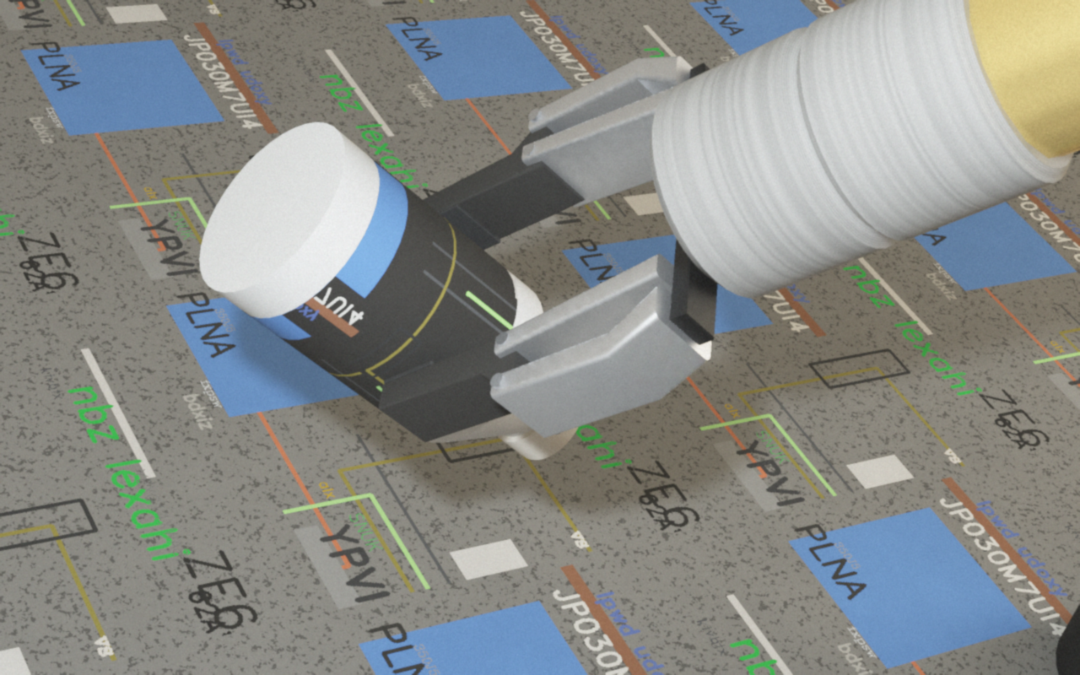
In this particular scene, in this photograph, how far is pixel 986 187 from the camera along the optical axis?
539mm

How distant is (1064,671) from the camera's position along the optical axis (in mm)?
908

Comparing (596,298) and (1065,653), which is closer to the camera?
(596,298)

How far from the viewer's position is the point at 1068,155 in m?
0.552

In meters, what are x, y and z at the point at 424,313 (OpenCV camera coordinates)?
(-0.035, -0.007, 0.631)

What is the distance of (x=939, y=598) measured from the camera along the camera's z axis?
940mm

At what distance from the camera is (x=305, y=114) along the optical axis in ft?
3.689

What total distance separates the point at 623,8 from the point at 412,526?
511 millimetres

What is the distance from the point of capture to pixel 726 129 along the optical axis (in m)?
0.562

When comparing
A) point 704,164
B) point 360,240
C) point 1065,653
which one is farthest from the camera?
point 1065,653

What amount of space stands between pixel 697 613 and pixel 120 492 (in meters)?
0.253

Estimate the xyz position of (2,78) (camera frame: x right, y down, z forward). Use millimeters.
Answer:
(-283, -136, 1083)

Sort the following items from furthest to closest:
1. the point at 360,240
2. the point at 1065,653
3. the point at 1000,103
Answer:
the point at 1065,653, the point at 360,240, the point at 1000,103

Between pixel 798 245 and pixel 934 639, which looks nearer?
pixel 798 245

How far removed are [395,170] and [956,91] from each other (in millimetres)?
610

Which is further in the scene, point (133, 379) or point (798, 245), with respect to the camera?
point (133, 379)

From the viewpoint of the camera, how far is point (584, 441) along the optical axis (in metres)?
0.967

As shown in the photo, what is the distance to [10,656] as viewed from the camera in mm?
789

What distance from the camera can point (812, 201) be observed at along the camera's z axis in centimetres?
55.3

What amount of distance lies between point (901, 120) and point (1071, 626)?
1.467 feet

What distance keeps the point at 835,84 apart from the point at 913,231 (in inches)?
1.90

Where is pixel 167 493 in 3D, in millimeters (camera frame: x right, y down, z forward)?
(-159, 66, 876)
